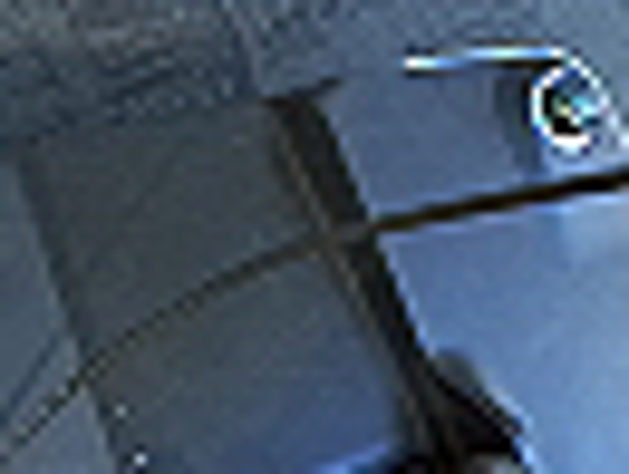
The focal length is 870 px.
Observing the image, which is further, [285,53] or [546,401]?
[285,53]

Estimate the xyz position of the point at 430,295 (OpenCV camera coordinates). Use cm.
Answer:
(6.9, 3.5, 51.8)

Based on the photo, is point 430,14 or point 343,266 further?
point 430,14

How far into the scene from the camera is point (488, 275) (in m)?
0.54

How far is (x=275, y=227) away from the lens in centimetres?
52.7

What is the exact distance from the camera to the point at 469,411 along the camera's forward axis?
1.623 feet

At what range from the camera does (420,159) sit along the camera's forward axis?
1.808 feet

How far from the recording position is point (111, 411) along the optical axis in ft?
1.44

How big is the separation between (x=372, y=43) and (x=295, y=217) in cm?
40.9

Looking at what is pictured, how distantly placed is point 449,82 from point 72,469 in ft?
1.13

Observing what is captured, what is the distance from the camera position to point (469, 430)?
494 millimetres

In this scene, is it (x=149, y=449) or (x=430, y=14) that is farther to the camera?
(x=430, y=14)

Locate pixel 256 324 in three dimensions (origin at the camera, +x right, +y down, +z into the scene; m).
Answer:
(-0.034, 0.050, 0.495)

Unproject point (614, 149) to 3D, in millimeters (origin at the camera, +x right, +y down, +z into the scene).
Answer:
(206, -59, 614)

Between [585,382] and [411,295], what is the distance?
126 millimetres

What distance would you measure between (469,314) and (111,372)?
214mm

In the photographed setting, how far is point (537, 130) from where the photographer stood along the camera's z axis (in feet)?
1.94

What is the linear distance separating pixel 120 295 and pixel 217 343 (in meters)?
0.06

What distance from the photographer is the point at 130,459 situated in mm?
430

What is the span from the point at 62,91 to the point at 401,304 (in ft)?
1.27

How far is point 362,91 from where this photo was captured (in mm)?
555
